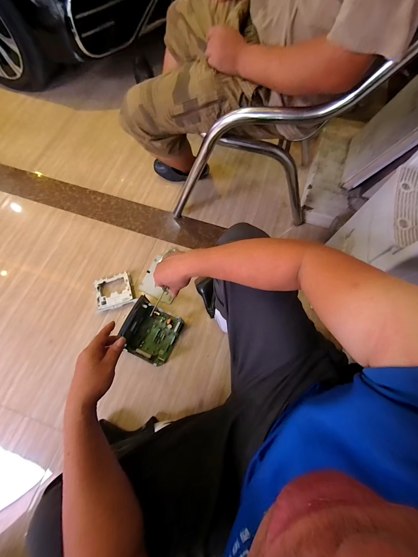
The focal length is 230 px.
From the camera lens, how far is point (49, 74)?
132.8 centimetres

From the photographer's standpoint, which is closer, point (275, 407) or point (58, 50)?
point (275, 407)

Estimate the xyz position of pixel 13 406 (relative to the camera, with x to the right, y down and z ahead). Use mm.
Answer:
(-692, 453, 800)

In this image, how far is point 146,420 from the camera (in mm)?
780

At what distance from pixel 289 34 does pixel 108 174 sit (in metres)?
0.990

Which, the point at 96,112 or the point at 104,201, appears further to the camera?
the point at 96,112

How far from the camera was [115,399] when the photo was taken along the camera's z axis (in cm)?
80.9

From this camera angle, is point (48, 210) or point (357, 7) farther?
point (48, 210)

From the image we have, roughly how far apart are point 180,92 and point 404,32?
45.5cm

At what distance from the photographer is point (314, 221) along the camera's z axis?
3.213 feet

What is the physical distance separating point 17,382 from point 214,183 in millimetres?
1172

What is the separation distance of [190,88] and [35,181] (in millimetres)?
1082

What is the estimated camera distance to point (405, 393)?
0.566ft

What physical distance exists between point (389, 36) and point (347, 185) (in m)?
0.709

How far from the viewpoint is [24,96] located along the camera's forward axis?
4.807 feet

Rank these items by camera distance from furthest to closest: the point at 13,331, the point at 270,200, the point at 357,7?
the point at 270,200
the point at 13,331
the point at 357,7

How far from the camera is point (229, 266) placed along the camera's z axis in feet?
1.349

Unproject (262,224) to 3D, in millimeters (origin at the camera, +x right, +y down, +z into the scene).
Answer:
(252, -255, 1063)

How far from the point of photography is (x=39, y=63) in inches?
49.98

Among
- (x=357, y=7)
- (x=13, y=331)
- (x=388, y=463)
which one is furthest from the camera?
(x=13, y=331)

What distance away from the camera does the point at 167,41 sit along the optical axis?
851 mm

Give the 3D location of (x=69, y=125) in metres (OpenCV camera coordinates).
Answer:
(-0.831, -0.910, 1.348)

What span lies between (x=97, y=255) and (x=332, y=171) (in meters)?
1.125
